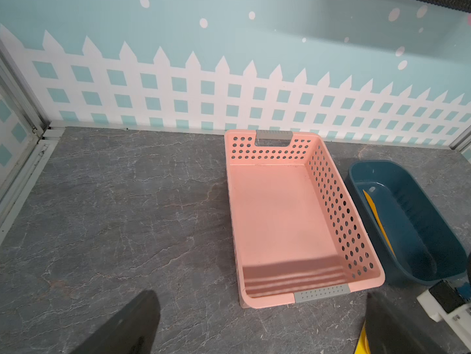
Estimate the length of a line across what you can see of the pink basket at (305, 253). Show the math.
Physical size ≈ 30.1 cm
Edges: (296, 132), (313, 299)
Size in the image = √((313 - 296)² + (299 - 132)²) = 168 px
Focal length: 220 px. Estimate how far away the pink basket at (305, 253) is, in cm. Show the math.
Distance from the camera = focal length · physical size / size in the image = 220 · 30.1 / 168 = 39.4 cm
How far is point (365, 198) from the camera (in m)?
0.505
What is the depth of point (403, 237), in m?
0.460
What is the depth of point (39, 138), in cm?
45.7
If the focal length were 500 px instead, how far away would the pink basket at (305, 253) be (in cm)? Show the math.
Distance from the camera = focal length · physical size / size in the image = 500 · 30.1 / 168 = 89.6 cm
